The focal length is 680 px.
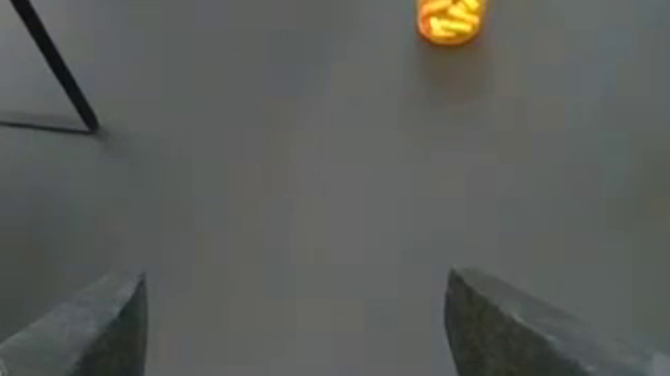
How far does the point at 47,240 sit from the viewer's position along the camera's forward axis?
0.371 metres

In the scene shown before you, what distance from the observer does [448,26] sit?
414mm

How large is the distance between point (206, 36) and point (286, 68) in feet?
0.206

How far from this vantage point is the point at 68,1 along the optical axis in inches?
18.55

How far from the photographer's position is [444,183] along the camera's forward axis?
37.9cm

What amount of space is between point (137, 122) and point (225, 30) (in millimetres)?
89

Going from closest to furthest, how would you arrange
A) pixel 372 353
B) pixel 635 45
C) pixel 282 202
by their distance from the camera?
pixel 372 353, pixel 282 202, pixel 635 45

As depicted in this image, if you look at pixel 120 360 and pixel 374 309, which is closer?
pixel 120 360

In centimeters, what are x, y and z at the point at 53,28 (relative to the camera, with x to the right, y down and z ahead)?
(-19.9, -11.4, 45.7)

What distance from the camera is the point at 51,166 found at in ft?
1.302

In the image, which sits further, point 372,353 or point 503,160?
point 503,160

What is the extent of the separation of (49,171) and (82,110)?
1.72 inches

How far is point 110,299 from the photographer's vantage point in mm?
87

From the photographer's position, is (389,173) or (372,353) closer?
(372,353)

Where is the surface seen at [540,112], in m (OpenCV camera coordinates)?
(0.112, -0.042, 0.399)

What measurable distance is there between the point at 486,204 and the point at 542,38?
121 millimetres

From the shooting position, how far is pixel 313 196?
0.378 metres

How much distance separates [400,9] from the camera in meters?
0.445

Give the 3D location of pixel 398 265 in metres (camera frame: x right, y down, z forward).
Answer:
(0.030, 0.039, 0.355)

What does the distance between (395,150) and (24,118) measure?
23.6 cm

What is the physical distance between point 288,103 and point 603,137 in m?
0.174

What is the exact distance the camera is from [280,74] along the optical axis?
1.390ft

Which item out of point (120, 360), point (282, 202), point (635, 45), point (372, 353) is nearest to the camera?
point (120, 360)
